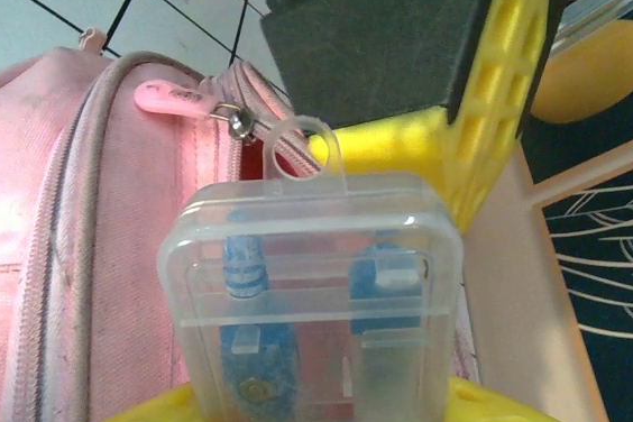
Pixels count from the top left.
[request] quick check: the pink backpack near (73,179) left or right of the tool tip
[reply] left
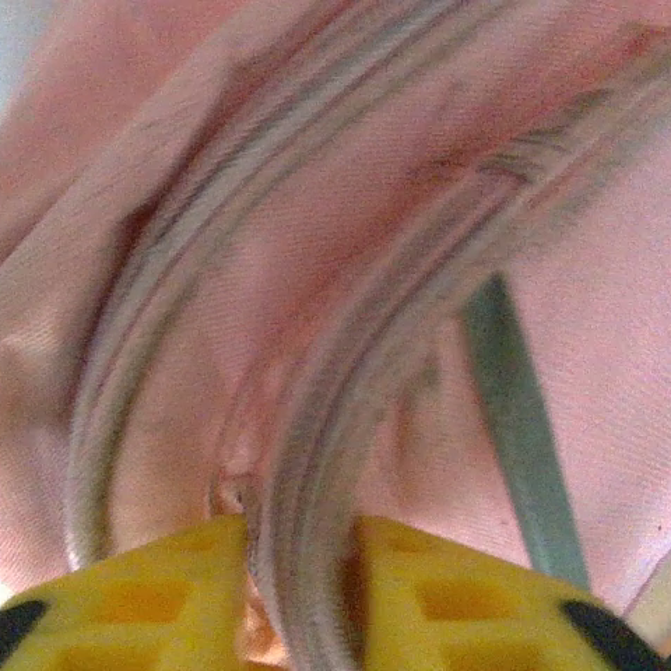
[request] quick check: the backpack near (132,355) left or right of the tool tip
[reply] left
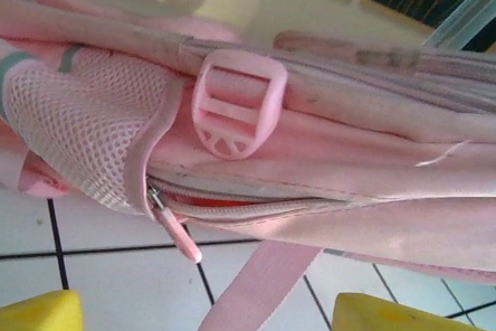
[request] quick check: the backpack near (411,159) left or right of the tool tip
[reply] right
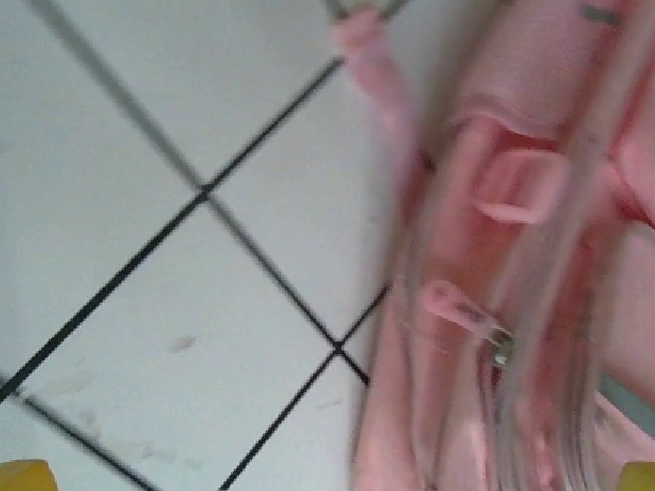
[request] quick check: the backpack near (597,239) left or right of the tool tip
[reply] right
